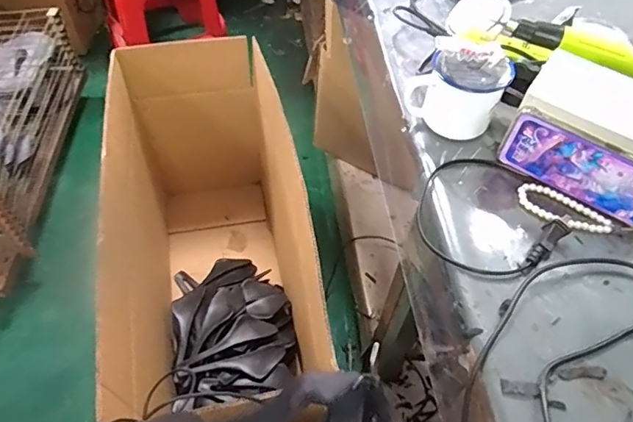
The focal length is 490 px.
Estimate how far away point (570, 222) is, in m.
0.511
